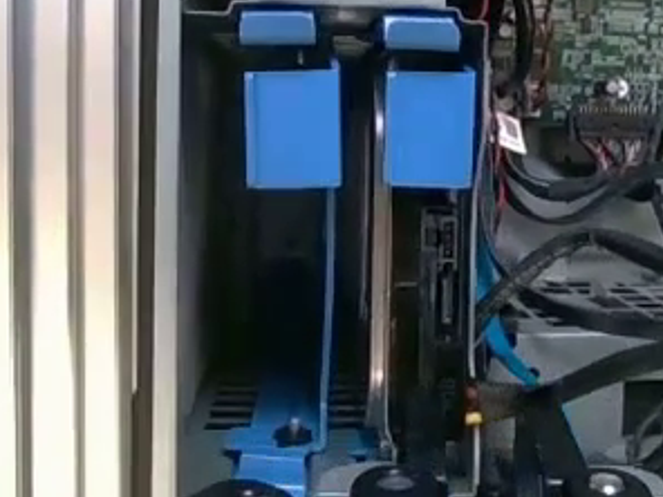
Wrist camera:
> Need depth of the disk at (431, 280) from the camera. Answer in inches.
8.1in
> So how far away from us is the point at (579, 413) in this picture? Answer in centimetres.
26.8cm
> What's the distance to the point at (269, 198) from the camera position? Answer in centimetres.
32.3cm
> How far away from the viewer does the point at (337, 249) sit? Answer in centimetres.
23.5cm
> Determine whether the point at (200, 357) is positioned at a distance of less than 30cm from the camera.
yes
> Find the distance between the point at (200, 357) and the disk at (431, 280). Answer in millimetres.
83mm
